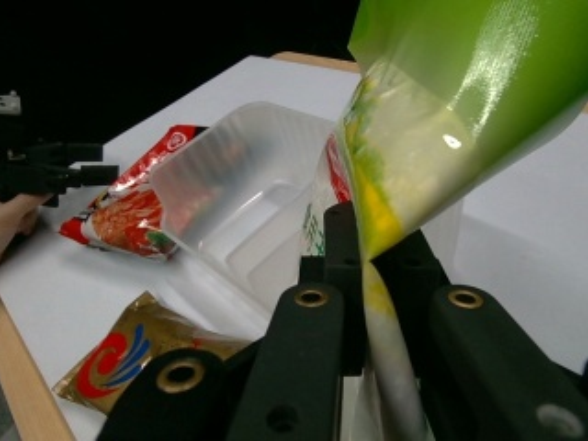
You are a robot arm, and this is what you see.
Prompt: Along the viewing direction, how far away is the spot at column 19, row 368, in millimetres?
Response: It's roughly 362 mm from the lens.

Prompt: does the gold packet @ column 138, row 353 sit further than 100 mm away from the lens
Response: Yes

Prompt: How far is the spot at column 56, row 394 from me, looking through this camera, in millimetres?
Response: Its depth is about 313 mm.

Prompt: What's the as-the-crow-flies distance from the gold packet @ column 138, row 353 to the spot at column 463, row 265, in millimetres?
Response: I'd say 247 mm.

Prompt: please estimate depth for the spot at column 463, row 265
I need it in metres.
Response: Maybe 0.296 m.

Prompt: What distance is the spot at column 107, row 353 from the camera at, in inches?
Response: That's 12.0 in.

